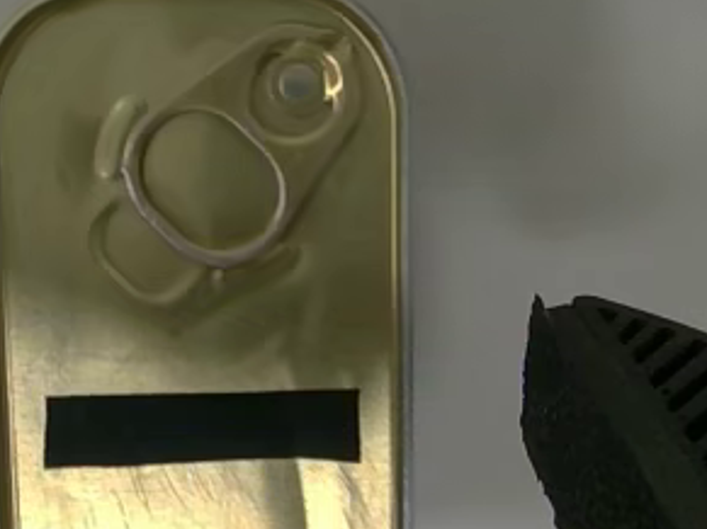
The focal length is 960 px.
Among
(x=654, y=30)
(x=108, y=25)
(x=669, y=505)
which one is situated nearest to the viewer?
(x=669, y=505)

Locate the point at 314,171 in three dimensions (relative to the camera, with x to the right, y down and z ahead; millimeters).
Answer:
(-5, -12, 123)

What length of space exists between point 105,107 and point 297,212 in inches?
1.11

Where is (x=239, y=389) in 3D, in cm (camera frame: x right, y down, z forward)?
(-1.5, 1.7, 12.6)

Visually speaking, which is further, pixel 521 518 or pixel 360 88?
pixel 521 518

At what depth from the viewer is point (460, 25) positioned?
170 millimetres

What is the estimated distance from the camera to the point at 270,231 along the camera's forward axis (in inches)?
4.88

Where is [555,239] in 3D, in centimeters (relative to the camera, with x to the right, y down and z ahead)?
(3.6, -0.5, 17.5)

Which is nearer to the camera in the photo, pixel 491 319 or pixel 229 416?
pixel 229 416

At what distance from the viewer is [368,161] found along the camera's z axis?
0.124 metres

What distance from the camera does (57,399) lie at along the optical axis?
0.409ft

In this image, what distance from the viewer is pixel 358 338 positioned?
0.126 meters

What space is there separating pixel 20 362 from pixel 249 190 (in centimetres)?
3.8

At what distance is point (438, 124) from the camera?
172 mm

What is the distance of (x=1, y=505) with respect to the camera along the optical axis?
0.126 metres

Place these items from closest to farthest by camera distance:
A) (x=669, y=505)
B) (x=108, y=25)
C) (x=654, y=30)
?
1. (x=669, y=505)
2. (x=108, y=25)
3. (x=654, y=30)

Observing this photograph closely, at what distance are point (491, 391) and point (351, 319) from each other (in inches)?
2.36

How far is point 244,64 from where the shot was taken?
121 mm

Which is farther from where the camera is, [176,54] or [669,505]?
[176,54]

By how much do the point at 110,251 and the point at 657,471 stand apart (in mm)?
72

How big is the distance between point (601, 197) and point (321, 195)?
0.231 ft

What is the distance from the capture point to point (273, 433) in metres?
0.127

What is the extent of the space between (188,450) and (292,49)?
0.178ft
